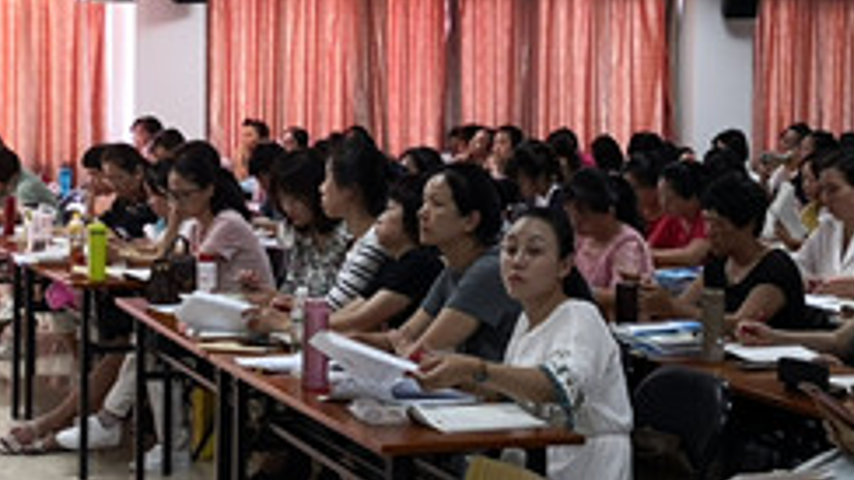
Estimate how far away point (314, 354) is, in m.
4.674
